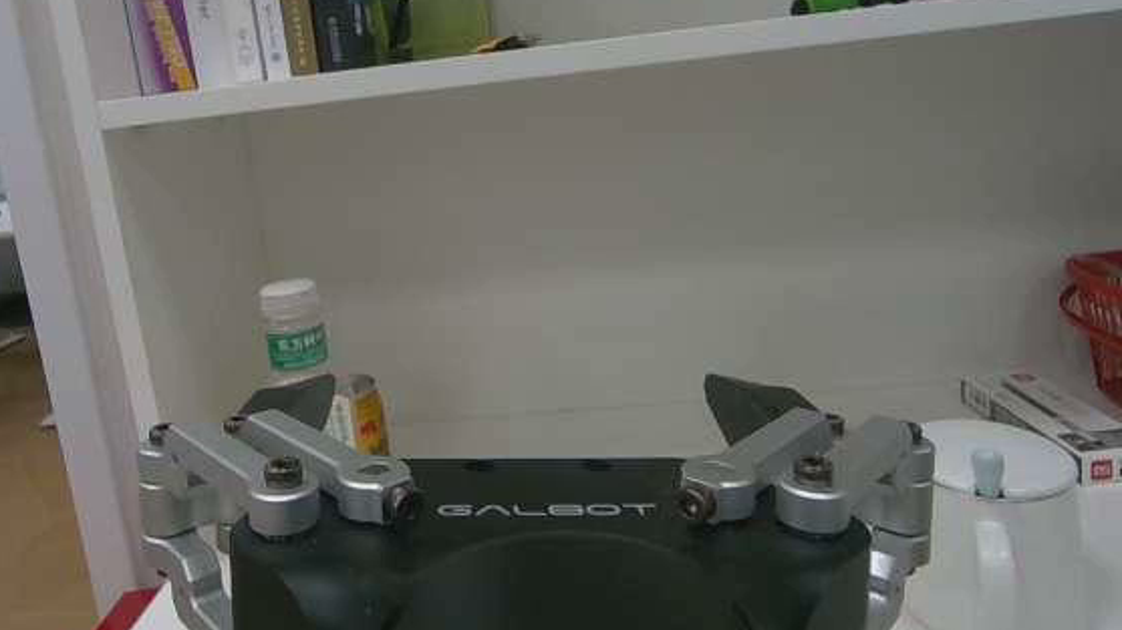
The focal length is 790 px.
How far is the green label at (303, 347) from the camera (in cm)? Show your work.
Physical size ≈ 4.0 cm
Opposite edges: (268, 354), (326, 344)
Size in the image = √((326 - 268)² + (354 - 344)²) = 59 px
Distance from the camera = focal length · physical size / size in the image = 790 · 4.0 / 59 = 53.6 cm
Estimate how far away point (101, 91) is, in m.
0.521
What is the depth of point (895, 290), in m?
0.722
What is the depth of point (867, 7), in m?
0.504
